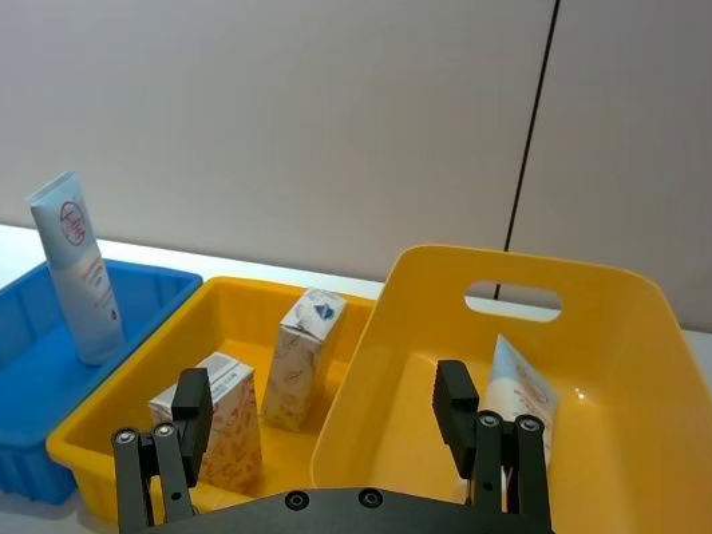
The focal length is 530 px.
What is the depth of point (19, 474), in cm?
35.8
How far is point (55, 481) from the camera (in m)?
0.362
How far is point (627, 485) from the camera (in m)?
0.351
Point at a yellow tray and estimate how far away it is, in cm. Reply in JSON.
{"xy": [640, 445], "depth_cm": 35.2}
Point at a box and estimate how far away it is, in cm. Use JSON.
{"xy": [307, 327], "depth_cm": 37.3}
